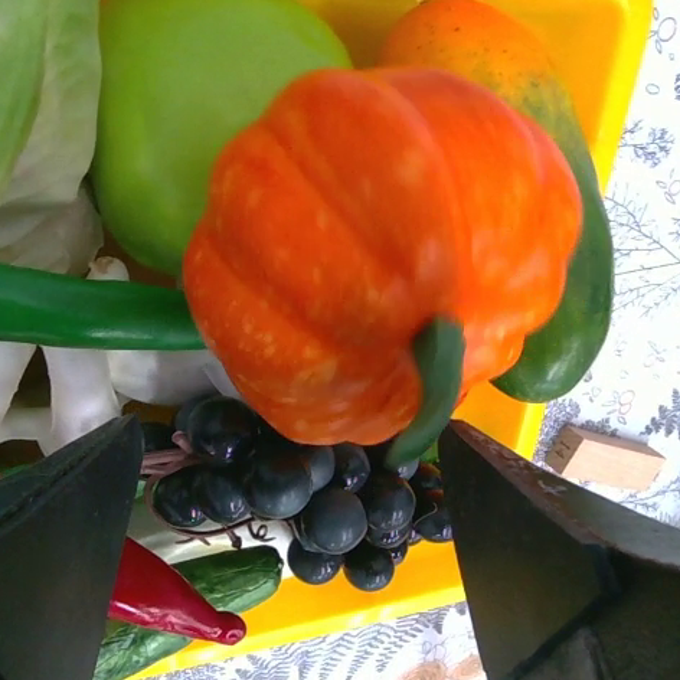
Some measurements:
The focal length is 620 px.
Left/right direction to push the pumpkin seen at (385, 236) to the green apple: left.
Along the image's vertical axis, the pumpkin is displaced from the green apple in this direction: down.
